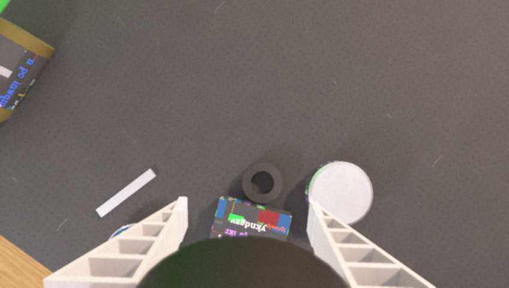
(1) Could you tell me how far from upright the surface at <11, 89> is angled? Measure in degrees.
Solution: 18°
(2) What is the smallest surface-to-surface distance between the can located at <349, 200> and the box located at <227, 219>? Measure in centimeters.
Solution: 2.8 cm
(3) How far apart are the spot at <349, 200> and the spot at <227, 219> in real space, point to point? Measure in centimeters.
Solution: 16.1 cm
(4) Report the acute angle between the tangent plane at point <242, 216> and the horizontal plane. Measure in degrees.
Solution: 0°
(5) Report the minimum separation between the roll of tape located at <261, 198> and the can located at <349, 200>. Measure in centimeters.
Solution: 3.3 cm
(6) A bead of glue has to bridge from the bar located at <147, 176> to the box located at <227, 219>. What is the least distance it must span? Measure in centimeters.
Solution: 9.6 cm
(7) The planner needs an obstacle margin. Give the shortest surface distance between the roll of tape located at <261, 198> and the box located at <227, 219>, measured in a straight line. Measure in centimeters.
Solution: 0.5 cm
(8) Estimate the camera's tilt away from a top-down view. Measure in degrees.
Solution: 1°
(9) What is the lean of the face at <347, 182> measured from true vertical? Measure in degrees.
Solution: 90°
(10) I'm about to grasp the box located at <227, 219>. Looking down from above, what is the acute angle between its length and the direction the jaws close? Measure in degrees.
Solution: 12°
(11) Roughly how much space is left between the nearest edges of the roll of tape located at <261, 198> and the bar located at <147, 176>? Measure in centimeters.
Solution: 12.2 cm
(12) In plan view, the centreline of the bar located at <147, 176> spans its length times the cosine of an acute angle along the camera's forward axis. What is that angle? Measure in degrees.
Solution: 49°
